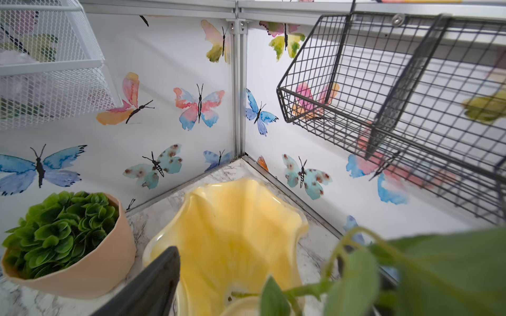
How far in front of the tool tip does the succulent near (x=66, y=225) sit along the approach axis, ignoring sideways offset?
About 12.3 centimeters
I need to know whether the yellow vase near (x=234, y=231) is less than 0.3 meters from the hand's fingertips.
Yes
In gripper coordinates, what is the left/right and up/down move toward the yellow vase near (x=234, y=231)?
Left by 2.7 centimeters, then down by 9.3 centimeters
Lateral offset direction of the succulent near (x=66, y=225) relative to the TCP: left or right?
Left
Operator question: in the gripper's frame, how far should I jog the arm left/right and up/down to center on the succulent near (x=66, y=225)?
Left by 27.5 centimeters, then down by 11.0 centimeters
